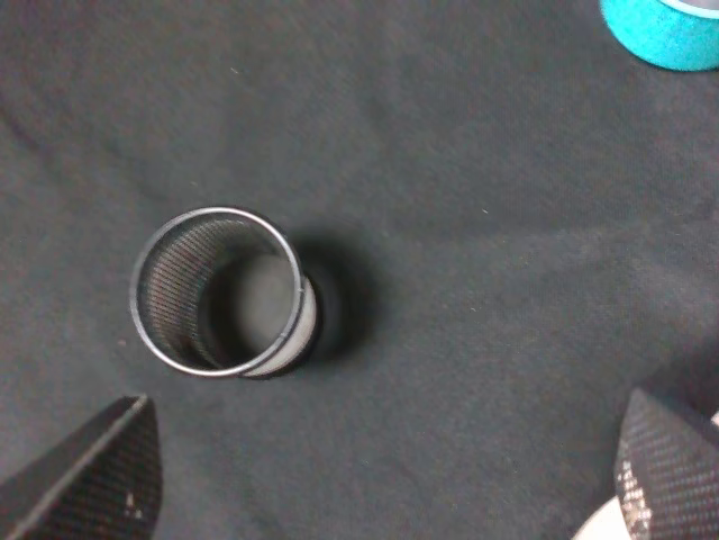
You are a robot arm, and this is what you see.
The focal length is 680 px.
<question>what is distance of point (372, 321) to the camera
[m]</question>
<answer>Roughly 0.431 m.</answer>
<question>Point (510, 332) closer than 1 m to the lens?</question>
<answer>Yes.</answer>
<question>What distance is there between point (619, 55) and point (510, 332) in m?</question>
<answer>Roughly 0.197 m.</answer>
